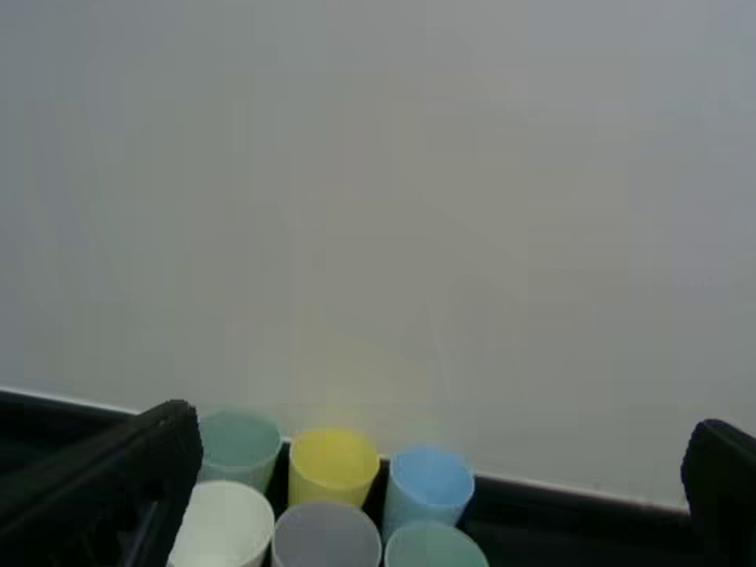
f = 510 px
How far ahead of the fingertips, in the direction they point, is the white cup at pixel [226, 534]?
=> 163 mm
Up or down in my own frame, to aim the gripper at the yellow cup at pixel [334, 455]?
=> Down
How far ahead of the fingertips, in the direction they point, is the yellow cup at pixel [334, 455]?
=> 262 mm
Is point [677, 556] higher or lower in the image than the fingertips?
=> Lower
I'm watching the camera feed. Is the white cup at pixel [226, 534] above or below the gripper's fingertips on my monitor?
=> Below
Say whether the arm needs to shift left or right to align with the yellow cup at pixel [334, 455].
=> Left
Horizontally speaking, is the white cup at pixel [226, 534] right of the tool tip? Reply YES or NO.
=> NO
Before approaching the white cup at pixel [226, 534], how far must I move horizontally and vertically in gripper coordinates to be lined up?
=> 146 mm to the left, then 246 mm down
